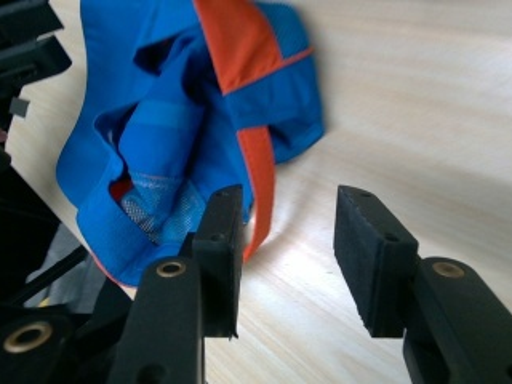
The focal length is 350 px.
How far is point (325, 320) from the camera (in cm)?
16.8
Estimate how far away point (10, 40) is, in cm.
25.7
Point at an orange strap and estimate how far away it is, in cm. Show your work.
Pixel: (252, 136)
Opposite edges: (254, 127), (260, 242)
Size in the image = √((260 − 254)² + (242 − 127)²) = 115 px
Real size ≈ 5.8 cm
Distance = focal length × real size / size in the image = 350 × 5.8 / 115 = 17.7 cm
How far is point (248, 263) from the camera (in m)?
0.197
